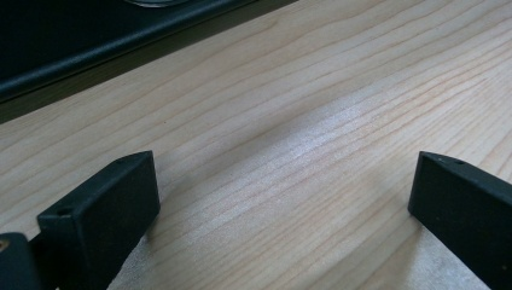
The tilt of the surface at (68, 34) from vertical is 88 degrees.
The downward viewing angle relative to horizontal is 66 degrees.
